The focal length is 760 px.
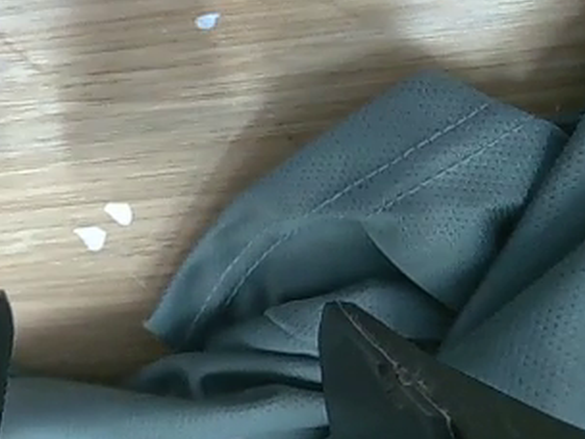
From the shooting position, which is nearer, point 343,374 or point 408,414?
point 408,414

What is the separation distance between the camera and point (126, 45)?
15.2 centimetres

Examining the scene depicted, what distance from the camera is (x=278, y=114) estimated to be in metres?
0.165

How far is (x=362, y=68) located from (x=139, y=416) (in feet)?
0.315

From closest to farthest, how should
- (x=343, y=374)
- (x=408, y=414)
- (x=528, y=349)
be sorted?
(x=408, y=414) < (x=343, y=374) < (x=528, y=349)

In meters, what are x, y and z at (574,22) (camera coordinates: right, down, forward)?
(0.056, -0.039, 0.159)

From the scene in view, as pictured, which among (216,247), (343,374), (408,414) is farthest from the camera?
(216,247)

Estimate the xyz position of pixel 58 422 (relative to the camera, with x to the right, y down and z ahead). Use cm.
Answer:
(-5.8, 5.1, 18.2)

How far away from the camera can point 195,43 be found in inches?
6.05

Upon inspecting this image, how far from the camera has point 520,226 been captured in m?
0.162

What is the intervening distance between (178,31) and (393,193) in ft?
0.183

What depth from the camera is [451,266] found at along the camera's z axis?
167 mm

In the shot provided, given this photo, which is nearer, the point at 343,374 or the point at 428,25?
the point at 343,374

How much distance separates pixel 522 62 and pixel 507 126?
0.016 m

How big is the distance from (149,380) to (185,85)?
0.082 metres

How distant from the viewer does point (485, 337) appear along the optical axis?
159 millimetres

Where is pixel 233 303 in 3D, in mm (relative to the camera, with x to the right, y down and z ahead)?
(-15, 20, 185)

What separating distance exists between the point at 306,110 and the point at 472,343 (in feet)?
0.194

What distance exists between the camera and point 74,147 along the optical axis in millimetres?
166

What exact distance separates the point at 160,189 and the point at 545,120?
0.273 ft

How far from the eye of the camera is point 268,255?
0.578ft

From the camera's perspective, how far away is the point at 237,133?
167 millimetres

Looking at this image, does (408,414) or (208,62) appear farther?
(208,62)
